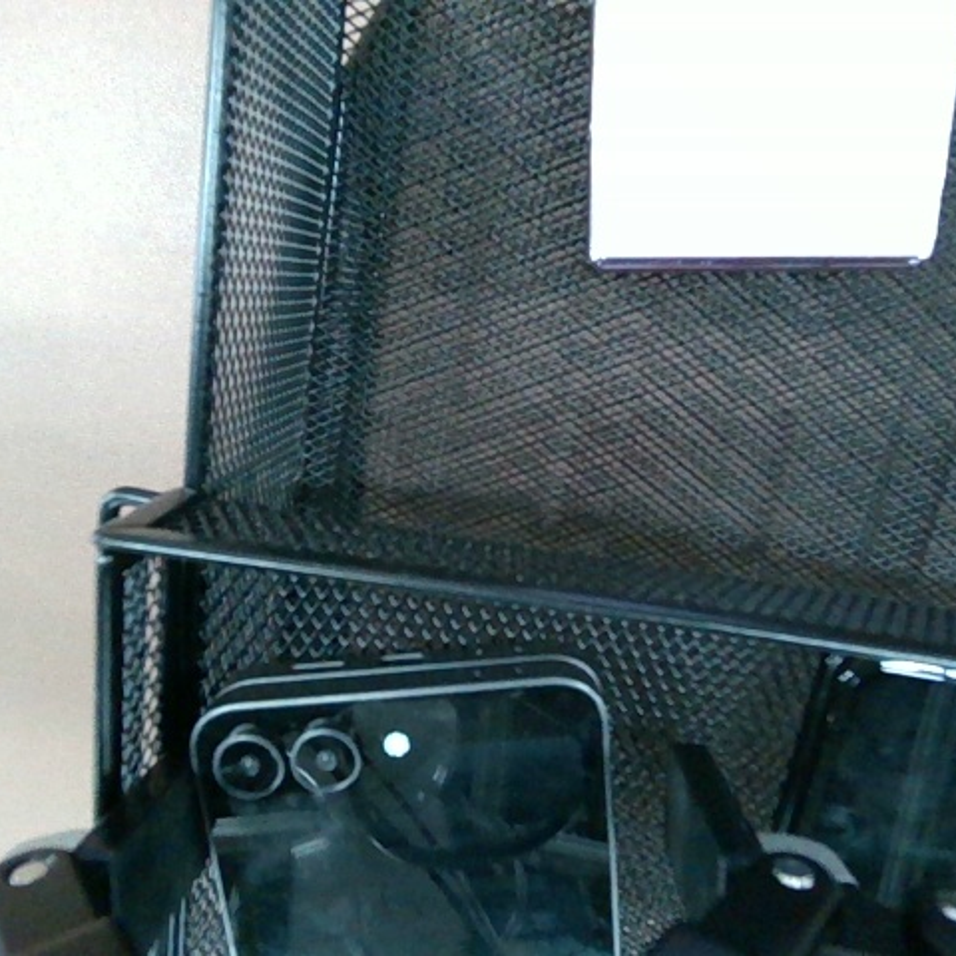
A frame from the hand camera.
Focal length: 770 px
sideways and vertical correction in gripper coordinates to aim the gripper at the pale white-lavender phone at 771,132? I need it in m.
Right 0.069 m / up 0.133 m
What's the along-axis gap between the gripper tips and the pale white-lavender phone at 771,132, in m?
0.012 m
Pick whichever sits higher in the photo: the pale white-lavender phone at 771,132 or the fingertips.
The pale white-lavender phone at 771,132
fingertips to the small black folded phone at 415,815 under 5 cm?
Yep
